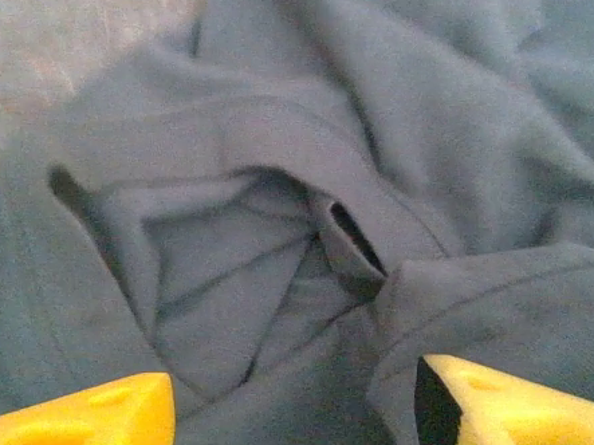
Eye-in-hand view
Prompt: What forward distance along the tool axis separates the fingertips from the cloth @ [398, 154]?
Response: roughly 11.3 cm

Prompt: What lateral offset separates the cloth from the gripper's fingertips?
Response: right: 3.8 cm

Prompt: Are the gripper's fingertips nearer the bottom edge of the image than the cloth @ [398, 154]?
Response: yes

